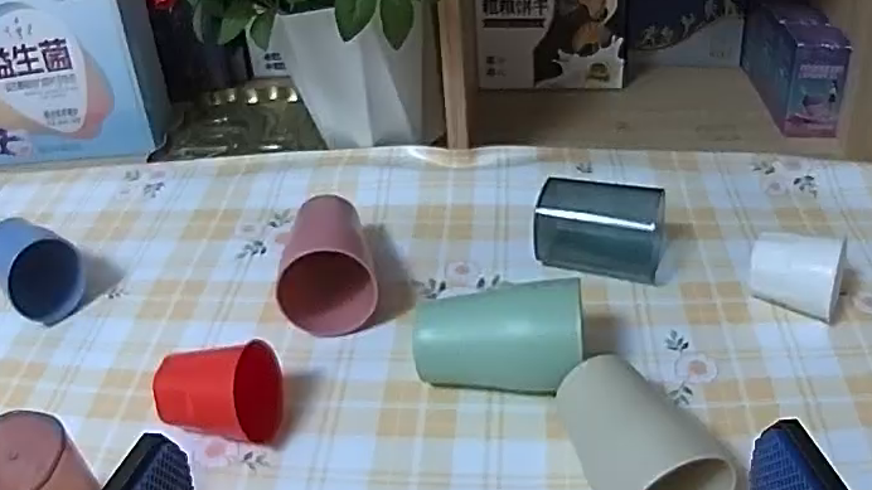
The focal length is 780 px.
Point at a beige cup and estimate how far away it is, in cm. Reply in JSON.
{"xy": [654, 451], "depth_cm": 36.5}
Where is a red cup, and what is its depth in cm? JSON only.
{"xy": [227, 389], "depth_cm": 42.4}
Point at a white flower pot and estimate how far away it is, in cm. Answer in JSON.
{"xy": [367, 93], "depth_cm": 69.1}
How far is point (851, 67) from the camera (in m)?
0.72
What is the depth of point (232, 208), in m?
0.68
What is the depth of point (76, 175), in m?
0.75
